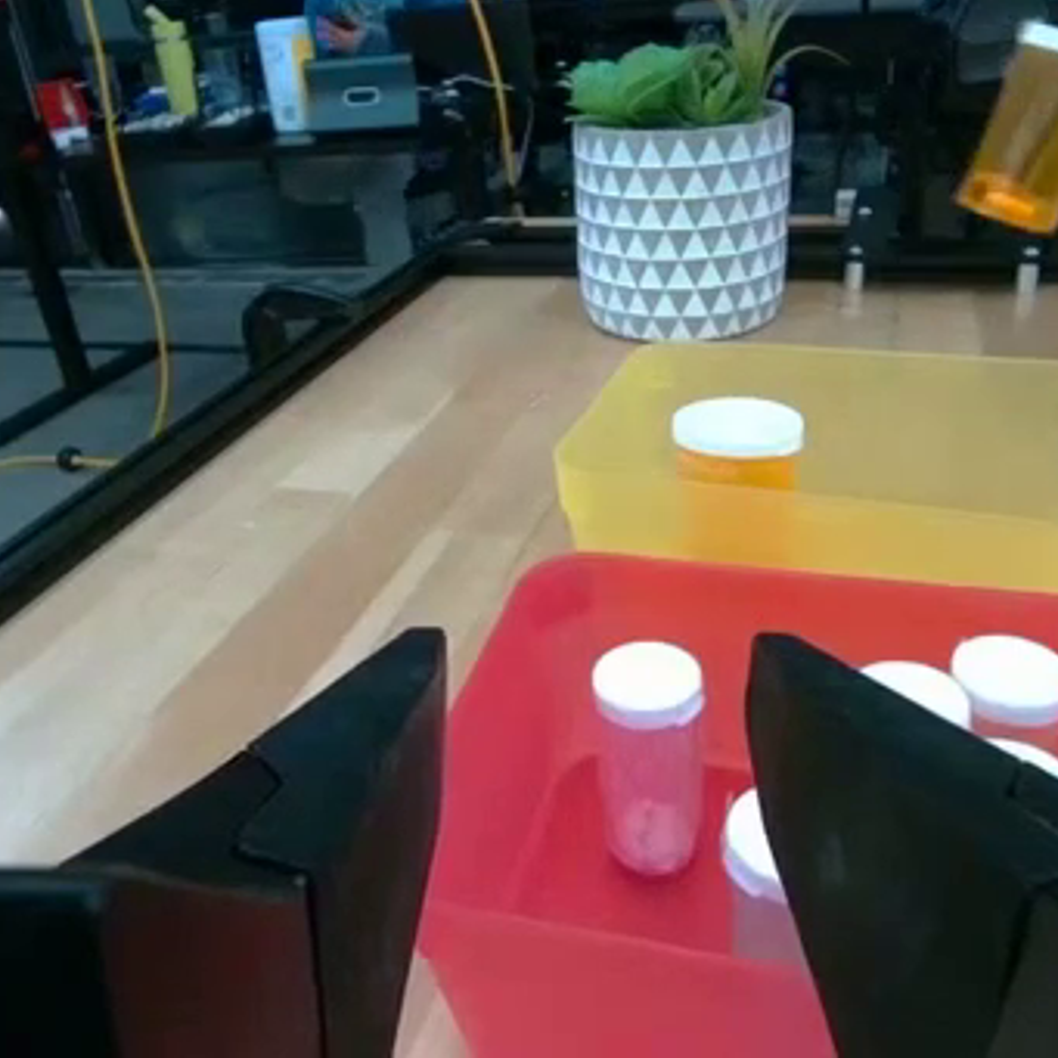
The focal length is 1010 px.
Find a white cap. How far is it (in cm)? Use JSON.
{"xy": [643, 671], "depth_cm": 24.6}
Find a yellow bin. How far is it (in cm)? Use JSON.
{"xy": [975, 473], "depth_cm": 40.1}
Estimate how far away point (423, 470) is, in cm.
50.1
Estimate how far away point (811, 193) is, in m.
0.799
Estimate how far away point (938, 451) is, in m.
0.404
